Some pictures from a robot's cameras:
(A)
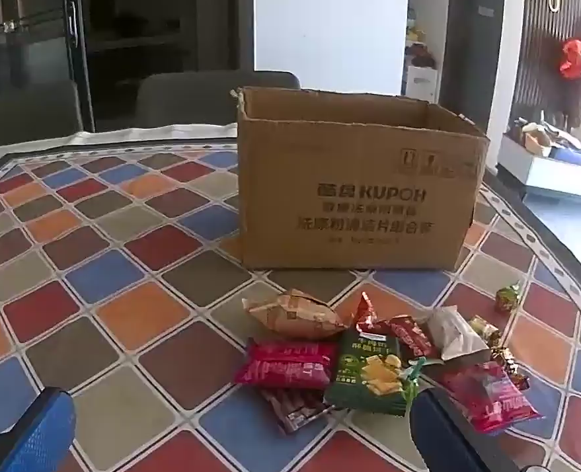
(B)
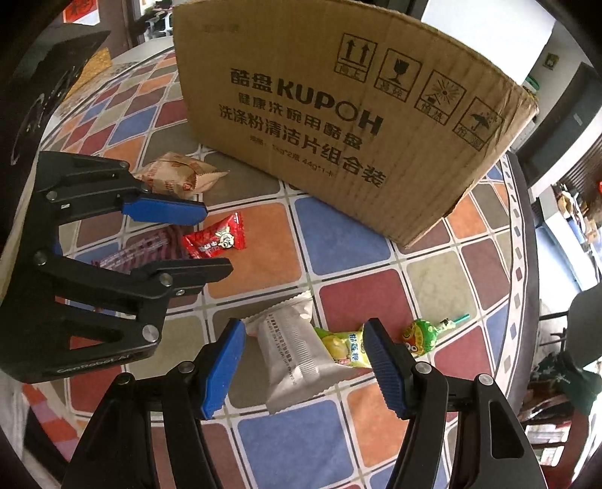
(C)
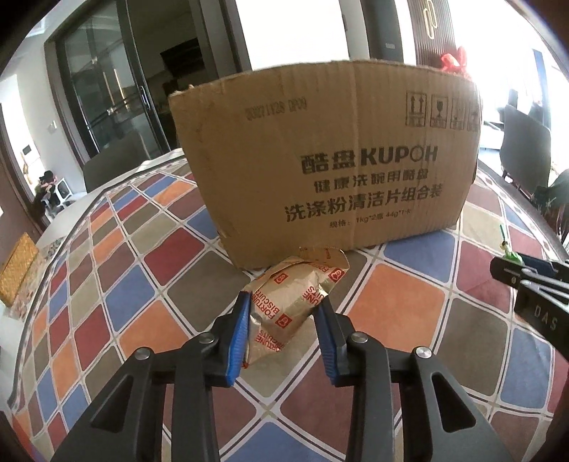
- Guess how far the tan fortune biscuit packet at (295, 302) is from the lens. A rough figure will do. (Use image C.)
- 11cm
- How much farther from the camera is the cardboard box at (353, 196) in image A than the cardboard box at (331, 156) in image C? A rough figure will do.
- 24cm
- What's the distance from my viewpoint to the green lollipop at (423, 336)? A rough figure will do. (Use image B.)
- 13cm
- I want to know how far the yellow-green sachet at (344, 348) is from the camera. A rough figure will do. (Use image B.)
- 13cm
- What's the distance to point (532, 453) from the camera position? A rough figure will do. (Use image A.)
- 22cm
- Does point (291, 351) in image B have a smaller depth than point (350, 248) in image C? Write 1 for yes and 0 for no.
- 1
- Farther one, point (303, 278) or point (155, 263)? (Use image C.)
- Point (155, 263)
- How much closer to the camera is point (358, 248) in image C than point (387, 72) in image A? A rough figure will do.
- 133cm
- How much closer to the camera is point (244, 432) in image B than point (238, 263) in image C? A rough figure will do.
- 6cm
